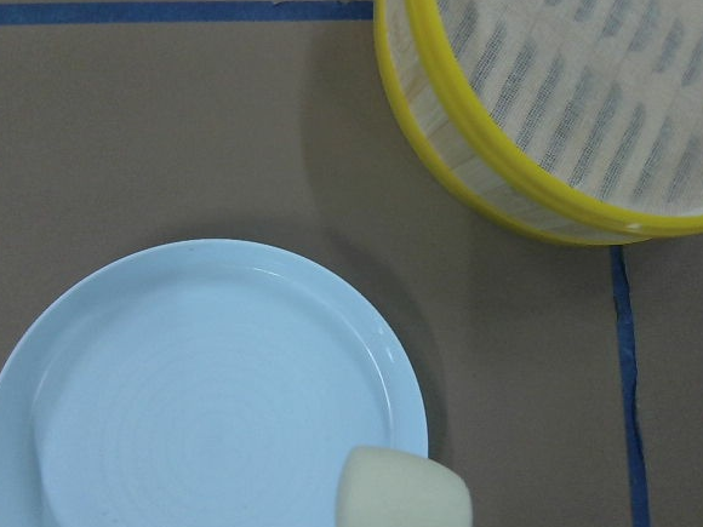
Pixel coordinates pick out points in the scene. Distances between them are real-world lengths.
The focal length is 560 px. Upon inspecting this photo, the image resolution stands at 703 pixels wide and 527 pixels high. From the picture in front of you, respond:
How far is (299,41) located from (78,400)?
194 mm

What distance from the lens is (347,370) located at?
0.864 feet

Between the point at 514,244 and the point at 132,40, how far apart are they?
20.7 centimetres

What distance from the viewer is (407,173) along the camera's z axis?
0.277 m

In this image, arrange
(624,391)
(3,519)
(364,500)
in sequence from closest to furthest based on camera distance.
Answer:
(364,500)
(3,519)
(624,391)

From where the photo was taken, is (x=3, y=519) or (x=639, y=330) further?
(x=639, y=330)

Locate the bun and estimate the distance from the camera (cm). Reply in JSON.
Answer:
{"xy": [400, 507], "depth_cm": 15.0}

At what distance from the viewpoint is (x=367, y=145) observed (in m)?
0.274

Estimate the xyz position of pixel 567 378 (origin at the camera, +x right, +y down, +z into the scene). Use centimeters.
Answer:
(11.0, 5.9, 28.6)

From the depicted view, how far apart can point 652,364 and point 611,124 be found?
12.7cm

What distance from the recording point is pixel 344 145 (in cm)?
27.3

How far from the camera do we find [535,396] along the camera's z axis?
0.283 m

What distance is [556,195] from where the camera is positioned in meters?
0.221

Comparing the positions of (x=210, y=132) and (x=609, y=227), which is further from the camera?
(x=210, y=132)

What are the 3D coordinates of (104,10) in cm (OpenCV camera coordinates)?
(-11.3, -11.6, 25.8)

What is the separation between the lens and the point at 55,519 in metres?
0.243

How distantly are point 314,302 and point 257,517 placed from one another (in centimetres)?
10.1

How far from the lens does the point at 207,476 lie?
254 millimetres
